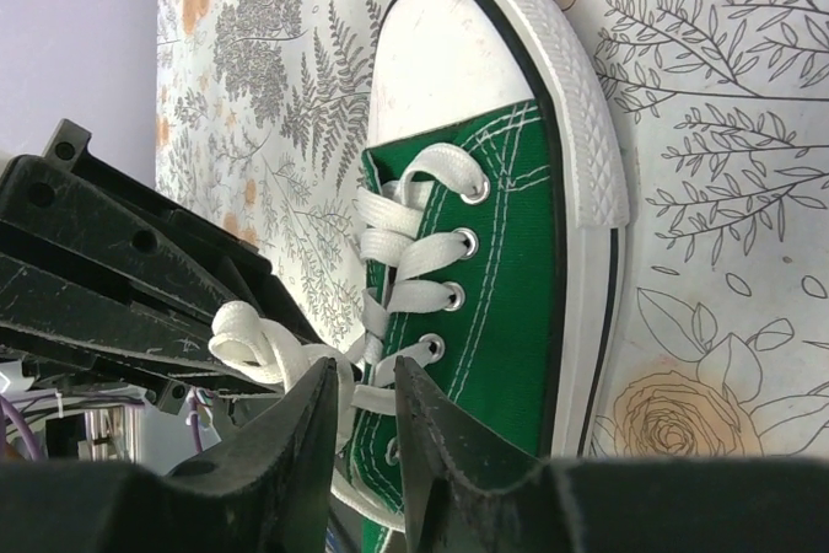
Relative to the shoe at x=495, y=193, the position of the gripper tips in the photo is lower.
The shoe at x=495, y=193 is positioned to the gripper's right.
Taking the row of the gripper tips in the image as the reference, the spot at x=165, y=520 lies below it.
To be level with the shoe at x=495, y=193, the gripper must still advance 4.2 centimeters.
